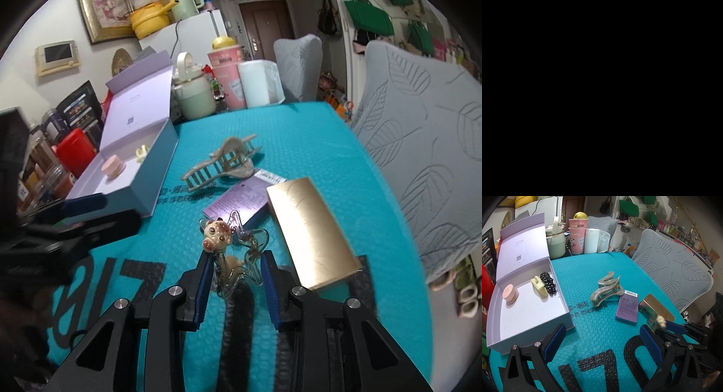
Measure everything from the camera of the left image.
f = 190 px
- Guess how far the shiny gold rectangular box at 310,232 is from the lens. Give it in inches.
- Its depth is about 5.1 inches.
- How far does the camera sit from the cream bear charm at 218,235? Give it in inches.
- It's roughly 4.3 inches from the lens.
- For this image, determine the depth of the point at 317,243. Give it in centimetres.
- It's about 12.2 centimetres away.
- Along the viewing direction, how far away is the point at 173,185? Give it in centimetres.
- I'd say 27.4 centimetres.
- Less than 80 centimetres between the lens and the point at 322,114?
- Yes.
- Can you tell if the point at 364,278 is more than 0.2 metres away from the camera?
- No.
